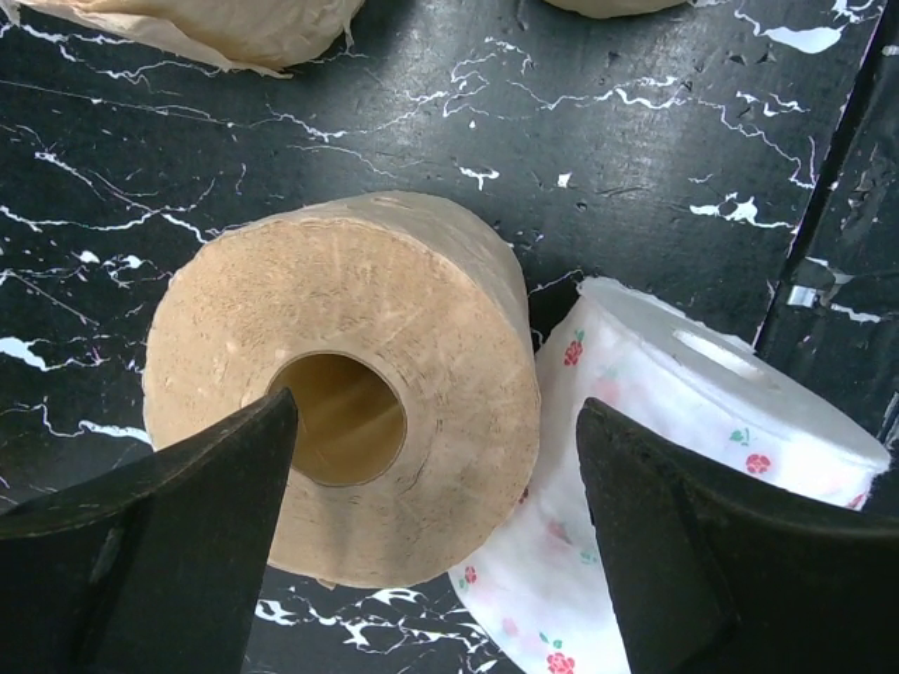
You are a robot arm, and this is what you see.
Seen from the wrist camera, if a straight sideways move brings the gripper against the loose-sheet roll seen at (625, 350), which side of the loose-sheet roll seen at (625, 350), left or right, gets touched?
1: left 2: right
1

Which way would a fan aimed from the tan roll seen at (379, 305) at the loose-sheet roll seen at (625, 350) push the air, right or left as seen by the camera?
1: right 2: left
1

